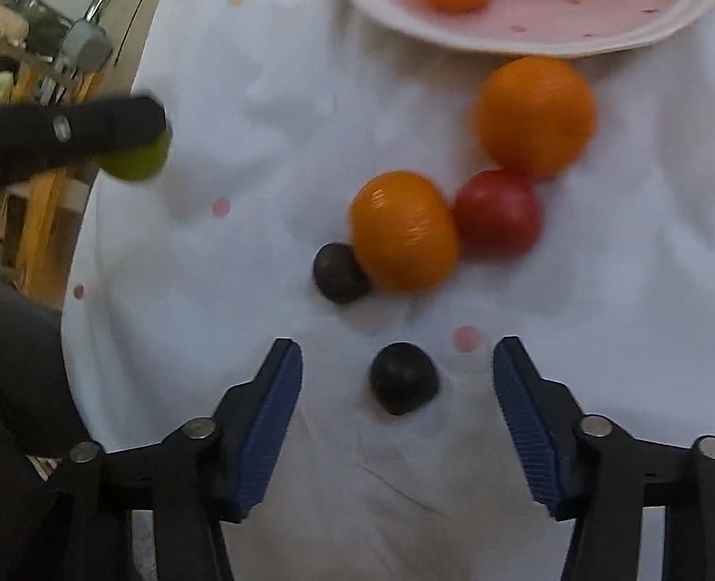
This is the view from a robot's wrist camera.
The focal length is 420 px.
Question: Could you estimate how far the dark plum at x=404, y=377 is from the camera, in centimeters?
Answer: 13.4 cm, roughly.

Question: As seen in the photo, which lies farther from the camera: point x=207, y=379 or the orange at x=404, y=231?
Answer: Point x=207, y=379.

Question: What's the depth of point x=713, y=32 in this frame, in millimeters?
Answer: I'd say 101 mm.

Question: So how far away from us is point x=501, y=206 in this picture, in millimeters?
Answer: It's about 126 mm away.

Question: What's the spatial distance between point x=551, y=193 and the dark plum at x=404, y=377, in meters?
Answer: My estimate is 0.083 m.

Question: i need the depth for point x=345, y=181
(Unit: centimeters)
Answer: Point x=345, y=181 sits about 16.8 cm away.

